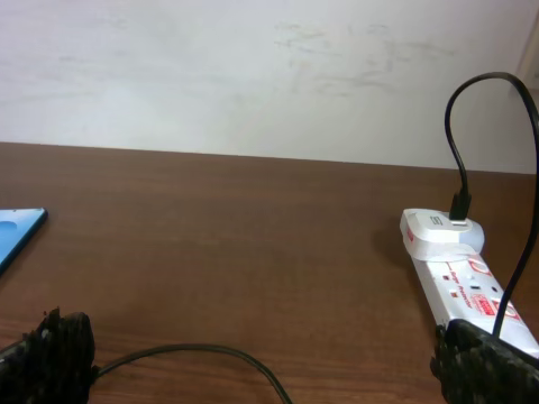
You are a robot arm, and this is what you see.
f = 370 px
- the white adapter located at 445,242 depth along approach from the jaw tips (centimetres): 23
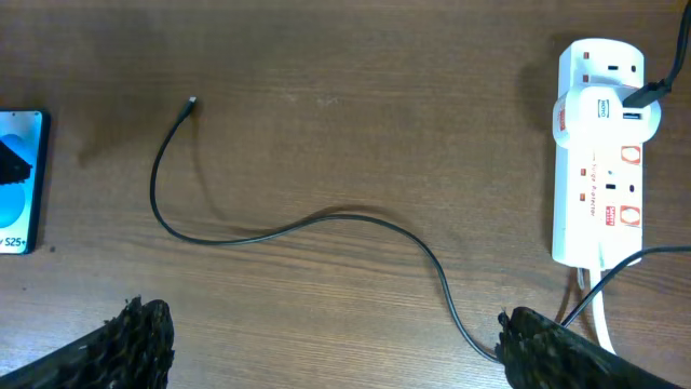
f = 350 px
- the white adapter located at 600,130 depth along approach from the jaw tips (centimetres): 20
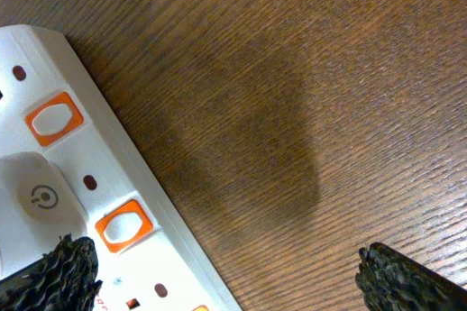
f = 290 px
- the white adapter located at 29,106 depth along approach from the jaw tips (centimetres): 5
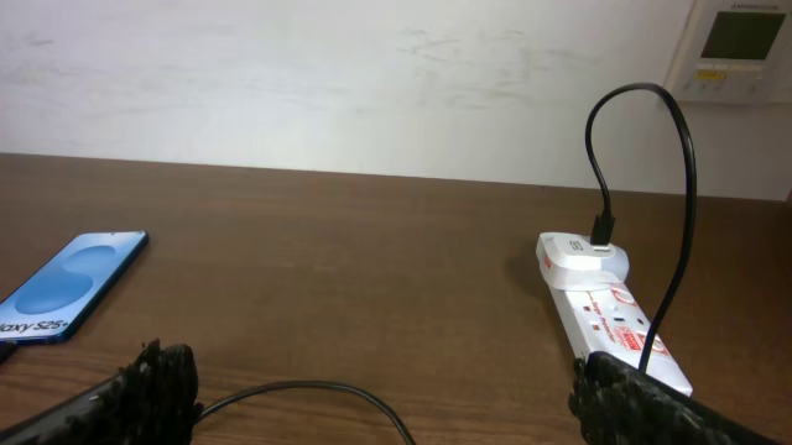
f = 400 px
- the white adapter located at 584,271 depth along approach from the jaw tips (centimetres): 22
